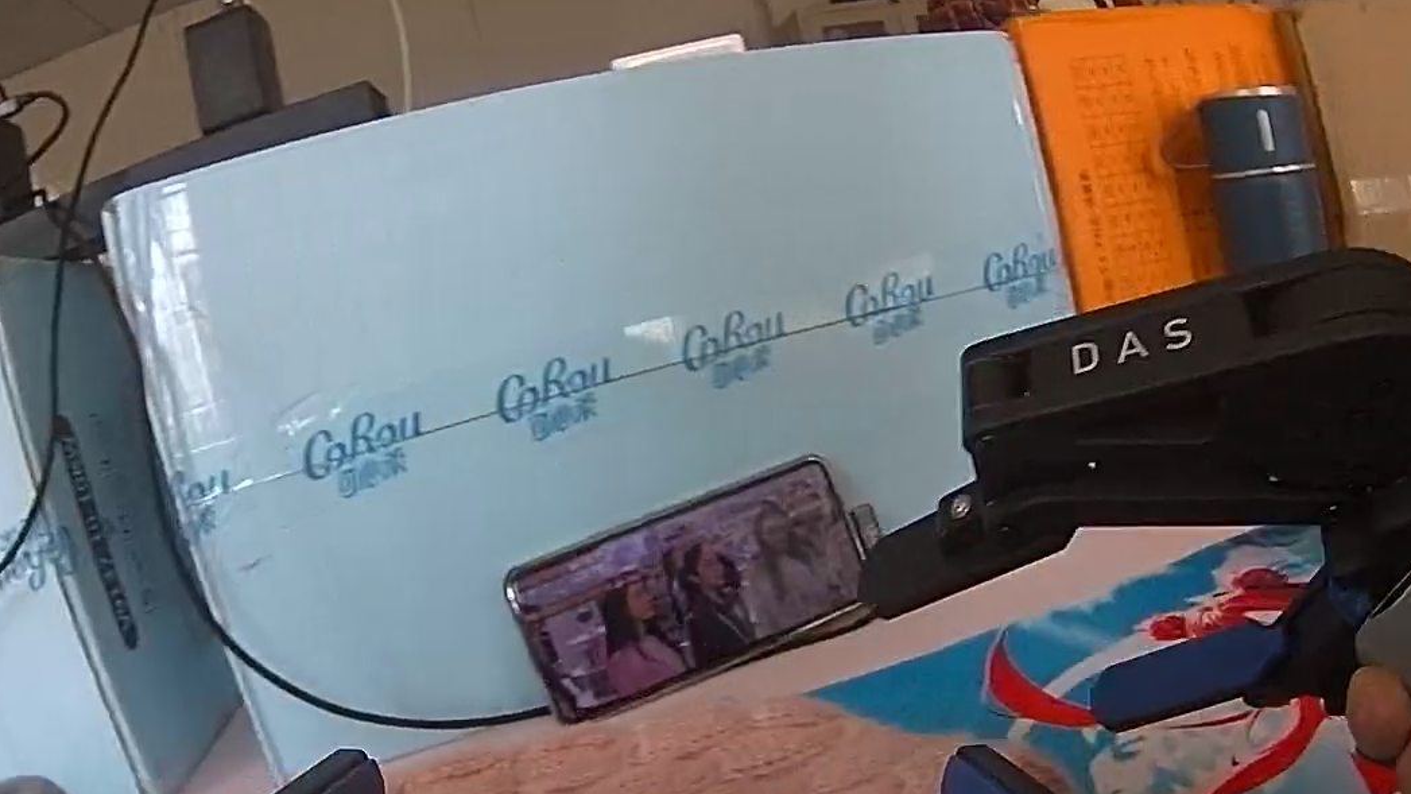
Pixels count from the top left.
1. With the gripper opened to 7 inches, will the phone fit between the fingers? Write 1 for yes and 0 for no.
1
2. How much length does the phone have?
About 6.4 inches.
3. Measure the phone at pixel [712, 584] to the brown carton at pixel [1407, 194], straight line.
About 19.7 inches.
